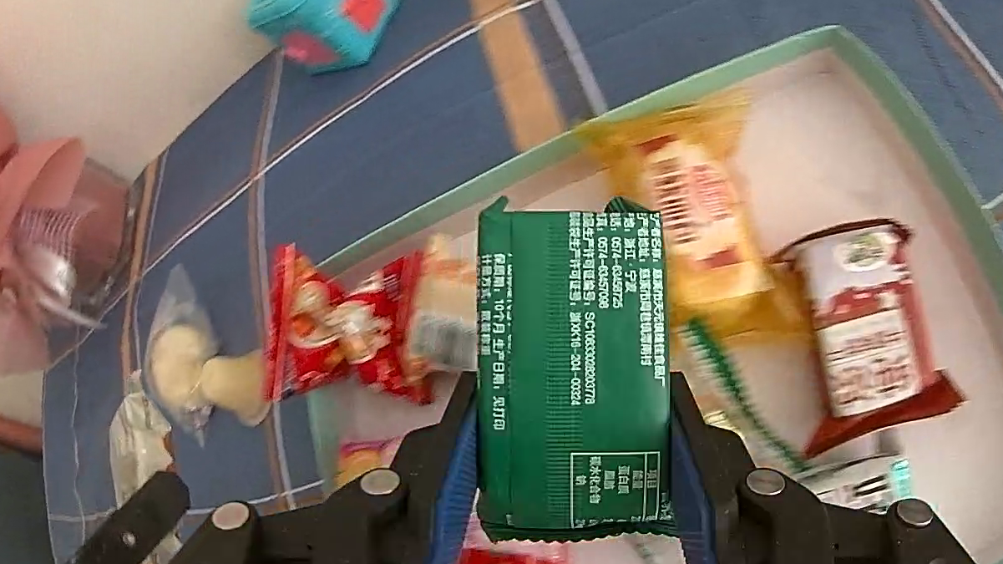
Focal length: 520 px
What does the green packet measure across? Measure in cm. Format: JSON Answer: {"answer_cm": 3.9}
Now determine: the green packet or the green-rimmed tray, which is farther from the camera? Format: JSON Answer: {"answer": "green-rimmed tray"}
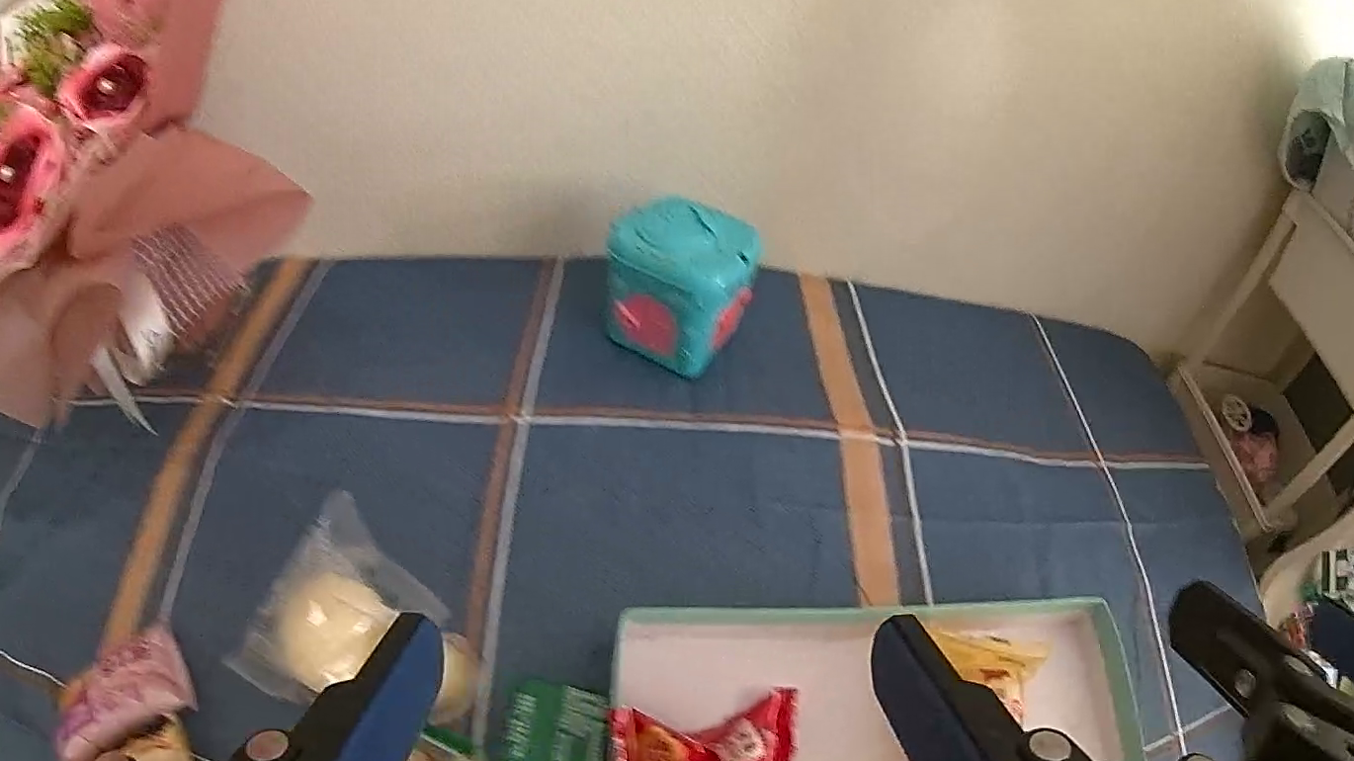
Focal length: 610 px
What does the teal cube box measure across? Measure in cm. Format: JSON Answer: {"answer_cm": 9.7}
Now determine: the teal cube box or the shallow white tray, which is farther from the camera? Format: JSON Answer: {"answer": "teal cube box"}
